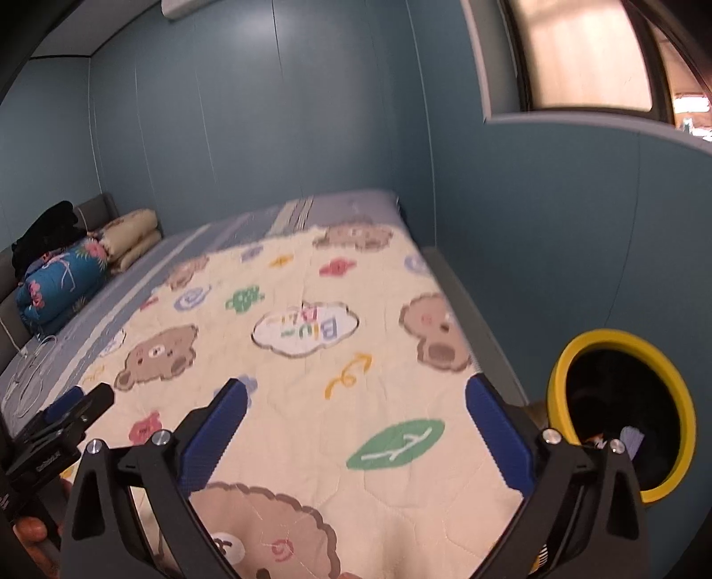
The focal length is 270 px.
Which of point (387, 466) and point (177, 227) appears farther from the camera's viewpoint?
point (177, 227)

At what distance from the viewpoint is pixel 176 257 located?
1200mm

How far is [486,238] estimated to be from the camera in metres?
1.029

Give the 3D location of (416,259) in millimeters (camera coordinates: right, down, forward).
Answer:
(142, -101, 626)

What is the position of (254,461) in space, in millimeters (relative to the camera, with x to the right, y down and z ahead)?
(-117, 184, 265)

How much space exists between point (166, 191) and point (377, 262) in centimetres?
194.9

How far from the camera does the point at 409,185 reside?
1669 mm

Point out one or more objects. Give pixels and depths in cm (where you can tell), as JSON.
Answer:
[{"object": "yellow-rimmed trash bin", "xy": [622, 414]}, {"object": "quilt", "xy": [311, 356], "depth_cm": 41.3}]

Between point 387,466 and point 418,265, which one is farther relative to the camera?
point 418,265

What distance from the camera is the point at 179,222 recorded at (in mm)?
1748

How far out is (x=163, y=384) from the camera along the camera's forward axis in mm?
399

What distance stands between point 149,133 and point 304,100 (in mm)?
1252

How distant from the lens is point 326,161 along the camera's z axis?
5.198ft

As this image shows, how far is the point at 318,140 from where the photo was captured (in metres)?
1.503

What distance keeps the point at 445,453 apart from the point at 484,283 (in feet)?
3.375

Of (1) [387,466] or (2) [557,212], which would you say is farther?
(2) [557,212]

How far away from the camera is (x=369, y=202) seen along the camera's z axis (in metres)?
1.330

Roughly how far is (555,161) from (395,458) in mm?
723
